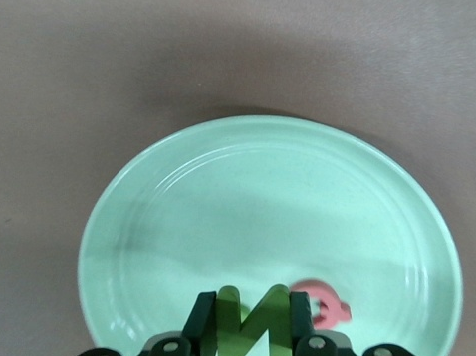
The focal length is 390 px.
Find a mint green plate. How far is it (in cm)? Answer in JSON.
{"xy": [250, 203], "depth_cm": 20.7}
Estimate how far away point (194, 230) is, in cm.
21.4
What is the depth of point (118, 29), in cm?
19.1
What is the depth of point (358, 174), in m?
0.195
